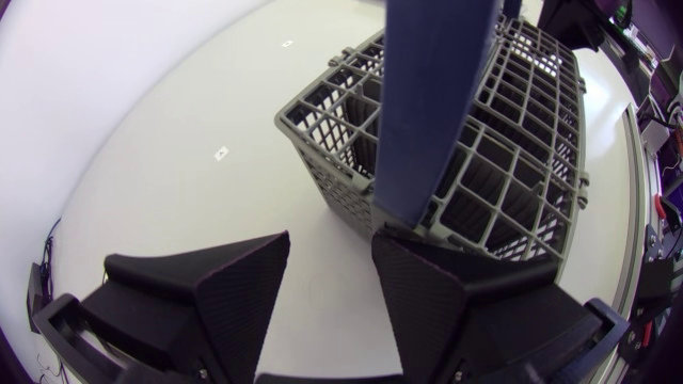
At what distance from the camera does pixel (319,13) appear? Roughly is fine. Approximately 42cm.
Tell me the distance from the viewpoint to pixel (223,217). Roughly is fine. Somewhere near 23cm.
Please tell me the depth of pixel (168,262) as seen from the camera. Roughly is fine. I'd say 5cm.
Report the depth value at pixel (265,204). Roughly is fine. 23cm.
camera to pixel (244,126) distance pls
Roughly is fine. Its depth is about 29cm.
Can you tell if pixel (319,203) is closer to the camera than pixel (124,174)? yes
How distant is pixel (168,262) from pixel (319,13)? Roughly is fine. 52cm
